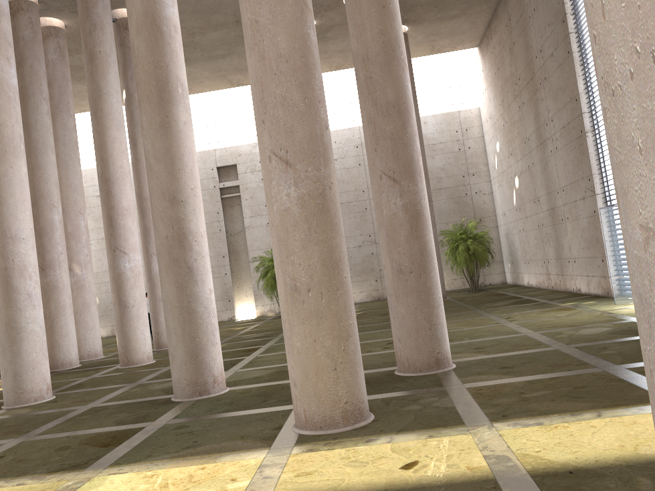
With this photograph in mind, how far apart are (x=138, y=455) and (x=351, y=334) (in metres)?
2.51

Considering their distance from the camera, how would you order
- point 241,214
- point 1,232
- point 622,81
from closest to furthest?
point 622,81
point 1,232
point 241,214

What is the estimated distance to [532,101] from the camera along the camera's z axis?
63.1 ft

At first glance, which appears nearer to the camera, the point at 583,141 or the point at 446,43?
the point at 583,141

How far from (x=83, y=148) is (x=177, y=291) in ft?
75.2

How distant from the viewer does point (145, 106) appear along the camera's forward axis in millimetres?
9086

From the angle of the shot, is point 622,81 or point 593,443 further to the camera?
point 593,443

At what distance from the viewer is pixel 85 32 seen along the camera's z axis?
14737 mm

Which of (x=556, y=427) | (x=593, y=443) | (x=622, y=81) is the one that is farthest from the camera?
(x=556, y=427)

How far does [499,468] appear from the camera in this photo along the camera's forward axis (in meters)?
4.34

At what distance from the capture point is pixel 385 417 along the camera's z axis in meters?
6.26

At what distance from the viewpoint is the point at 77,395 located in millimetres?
10862

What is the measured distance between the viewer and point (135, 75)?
9.25m

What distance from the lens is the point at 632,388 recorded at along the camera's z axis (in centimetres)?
605

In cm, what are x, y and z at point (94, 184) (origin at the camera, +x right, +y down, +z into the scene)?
(-1133, -295, 2882)

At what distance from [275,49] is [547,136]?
14.2 metres

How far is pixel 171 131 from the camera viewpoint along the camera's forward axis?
356 inches

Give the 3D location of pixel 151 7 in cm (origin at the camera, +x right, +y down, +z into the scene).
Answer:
(-271, -366, 911)

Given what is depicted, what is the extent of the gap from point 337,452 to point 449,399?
191 centimetres

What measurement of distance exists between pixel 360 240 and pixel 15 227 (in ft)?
60.4

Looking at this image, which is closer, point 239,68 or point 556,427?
point 556,427

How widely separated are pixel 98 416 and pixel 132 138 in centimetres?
1150

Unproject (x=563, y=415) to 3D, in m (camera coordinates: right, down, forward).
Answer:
(2.16, 1.55, 5.45)
